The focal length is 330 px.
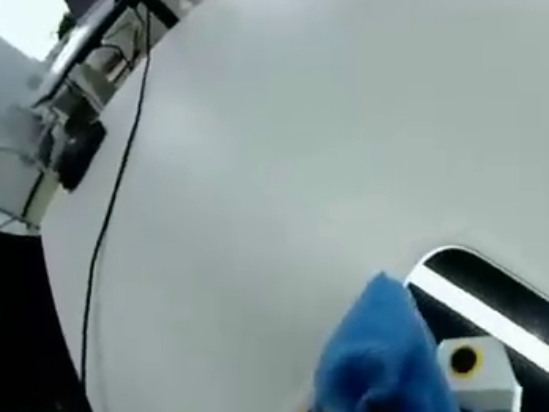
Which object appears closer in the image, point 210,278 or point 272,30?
point 210,278

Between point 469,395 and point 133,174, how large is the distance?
1.038ft

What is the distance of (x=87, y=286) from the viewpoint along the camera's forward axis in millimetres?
260

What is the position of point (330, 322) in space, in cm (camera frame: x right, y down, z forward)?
(2.5, 5.3, 14.3)

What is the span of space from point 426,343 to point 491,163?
9.4 centimetres

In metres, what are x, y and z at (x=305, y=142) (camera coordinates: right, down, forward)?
(0.018, -0.038, 0.200)

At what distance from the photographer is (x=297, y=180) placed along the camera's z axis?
189 mm

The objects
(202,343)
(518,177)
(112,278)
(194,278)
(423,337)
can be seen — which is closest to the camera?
(423,337)

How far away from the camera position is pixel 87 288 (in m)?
0.259

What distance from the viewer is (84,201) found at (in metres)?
0.360

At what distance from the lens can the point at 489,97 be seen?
0.150m

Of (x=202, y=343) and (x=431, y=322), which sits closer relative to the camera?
(x=431, y=322)

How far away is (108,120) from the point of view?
43.4cm

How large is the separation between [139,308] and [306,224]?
0.140 metres

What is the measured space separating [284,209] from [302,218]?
0.044 feet

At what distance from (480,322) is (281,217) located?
0.377 ft

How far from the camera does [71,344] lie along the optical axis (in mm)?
265

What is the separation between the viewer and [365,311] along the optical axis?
107 millimetres

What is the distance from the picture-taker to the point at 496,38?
0.165 meters

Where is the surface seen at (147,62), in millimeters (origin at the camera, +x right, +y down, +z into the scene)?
(-186, -208, 422)

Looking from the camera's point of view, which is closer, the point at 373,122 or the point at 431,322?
the point at 431,322

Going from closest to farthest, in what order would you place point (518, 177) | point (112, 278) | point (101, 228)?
point (518, 177) → point (112, 278) → point (101, 228)

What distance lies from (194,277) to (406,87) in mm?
172
